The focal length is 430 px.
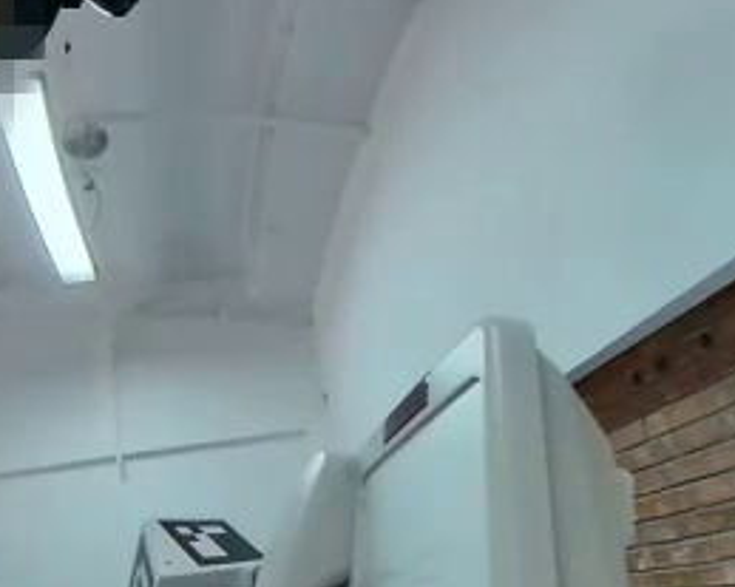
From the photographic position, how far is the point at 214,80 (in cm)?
197.8

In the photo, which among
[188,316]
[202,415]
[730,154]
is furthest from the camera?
[188,316]

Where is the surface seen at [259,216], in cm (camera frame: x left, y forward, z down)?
(61.8, 267.3, -44.3)

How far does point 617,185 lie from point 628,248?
5.07 inches

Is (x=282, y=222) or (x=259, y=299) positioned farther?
(x=259, y=299)

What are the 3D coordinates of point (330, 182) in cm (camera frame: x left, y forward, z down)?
(21.0, 253.5, -60.4)

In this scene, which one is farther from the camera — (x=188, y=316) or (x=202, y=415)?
(x=188, y=316)

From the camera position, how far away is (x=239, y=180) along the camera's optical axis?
2.444 metres

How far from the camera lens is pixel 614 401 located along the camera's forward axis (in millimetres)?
861

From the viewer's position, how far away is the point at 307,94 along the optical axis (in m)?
2.093

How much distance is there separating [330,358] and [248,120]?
1529 millimetres

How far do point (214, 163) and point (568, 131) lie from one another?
188.8 centimetres

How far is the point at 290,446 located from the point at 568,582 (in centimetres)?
308.7

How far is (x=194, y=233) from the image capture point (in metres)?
2.690

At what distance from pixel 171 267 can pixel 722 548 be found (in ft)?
10.130

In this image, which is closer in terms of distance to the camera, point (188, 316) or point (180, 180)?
point (180, 180)

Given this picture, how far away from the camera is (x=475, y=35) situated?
130.9 centimetres

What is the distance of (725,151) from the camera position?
0.529 meters

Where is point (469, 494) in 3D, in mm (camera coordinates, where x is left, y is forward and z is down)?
(-19, 79, 40)

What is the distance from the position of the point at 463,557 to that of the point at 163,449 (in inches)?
123.10

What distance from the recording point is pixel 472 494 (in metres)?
0.079

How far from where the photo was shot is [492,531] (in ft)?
0.227

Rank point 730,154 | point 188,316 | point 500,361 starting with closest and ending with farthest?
point 500,361 → point 730,154 → point 188,316
